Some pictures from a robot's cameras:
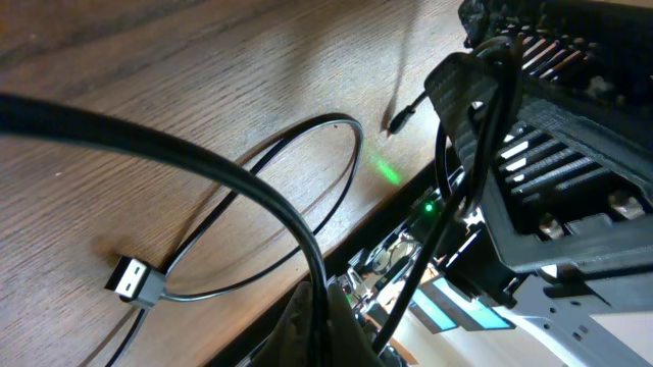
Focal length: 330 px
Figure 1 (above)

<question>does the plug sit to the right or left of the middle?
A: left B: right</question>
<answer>A</answer>
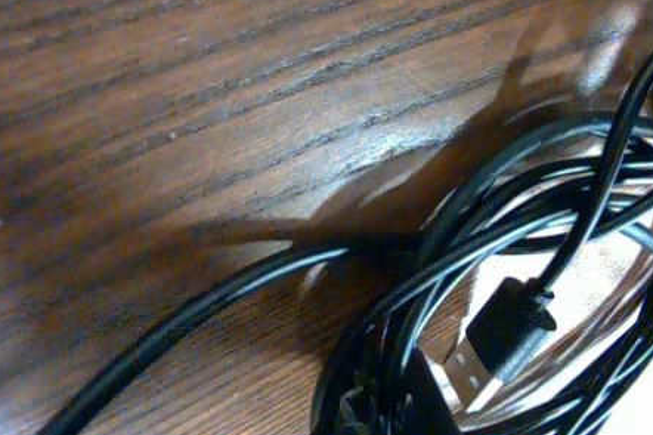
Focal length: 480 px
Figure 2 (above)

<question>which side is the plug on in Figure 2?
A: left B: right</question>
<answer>B</answer>
